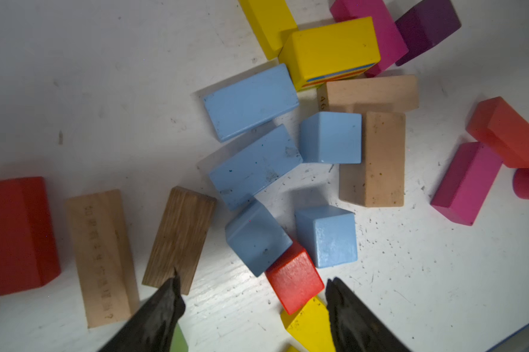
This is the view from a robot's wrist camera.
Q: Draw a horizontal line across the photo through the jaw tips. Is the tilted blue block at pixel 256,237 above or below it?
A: Above.
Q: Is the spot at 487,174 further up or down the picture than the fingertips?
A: Up.
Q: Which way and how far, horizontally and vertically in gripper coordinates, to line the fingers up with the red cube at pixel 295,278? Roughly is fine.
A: Right: 0.03 metres, down: 0.02 metres.
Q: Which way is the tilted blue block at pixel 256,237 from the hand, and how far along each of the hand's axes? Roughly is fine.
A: Right: 0.00 metres, up: 0.00 metres, forward: 0.03 metres.
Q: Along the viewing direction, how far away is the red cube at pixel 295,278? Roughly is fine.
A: 0.12 metres.
